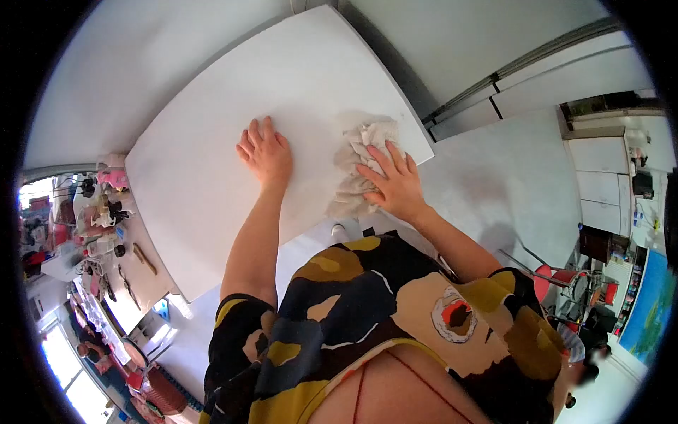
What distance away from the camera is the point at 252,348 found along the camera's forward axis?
0.180m

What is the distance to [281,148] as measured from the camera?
0.405 meters

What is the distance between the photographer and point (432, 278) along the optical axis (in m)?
0.267

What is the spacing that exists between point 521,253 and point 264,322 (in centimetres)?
205.8

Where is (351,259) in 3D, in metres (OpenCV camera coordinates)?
(0.001, 0.064, 0.367)

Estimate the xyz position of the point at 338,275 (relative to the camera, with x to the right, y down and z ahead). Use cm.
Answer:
(-2.0, 8.3, 32.8)

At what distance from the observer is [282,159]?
403mm

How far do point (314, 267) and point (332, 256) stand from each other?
0.133ft

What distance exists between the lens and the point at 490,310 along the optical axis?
8.97 inches

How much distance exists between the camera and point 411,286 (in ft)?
0.834

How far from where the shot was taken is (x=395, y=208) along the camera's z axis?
424 millimetres

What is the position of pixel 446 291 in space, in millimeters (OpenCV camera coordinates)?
(117, 86, 239)

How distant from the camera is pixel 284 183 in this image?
405 millimetres

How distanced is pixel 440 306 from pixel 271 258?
251 millimetres

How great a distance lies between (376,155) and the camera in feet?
1.385
